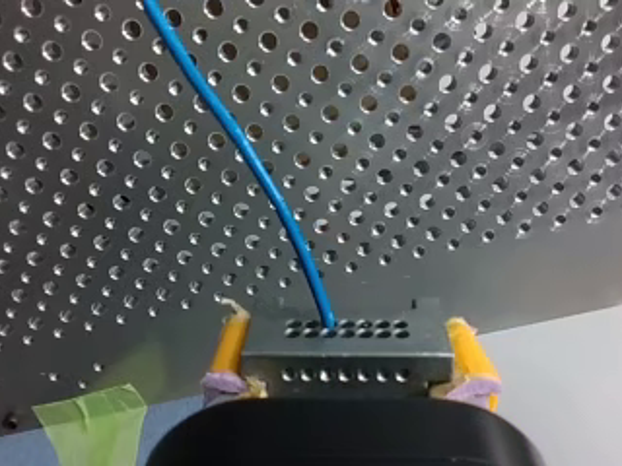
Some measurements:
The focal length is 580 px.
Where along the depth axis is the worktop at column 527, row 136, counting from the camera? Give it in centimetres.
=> 30.2 centimetres
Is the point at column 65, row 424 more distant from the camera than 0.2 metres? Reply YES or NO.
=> YES
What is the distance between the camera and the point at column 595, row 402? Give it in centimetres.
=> 38.4 centimetres
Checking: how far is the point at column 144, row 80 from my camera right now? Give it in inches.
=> 11.5 inches
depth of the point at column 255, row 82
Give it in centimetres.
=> 29.1 centimetres
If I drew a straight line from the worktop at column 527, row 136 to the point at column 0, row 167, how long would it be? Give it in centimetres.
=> 27.4 centimetres
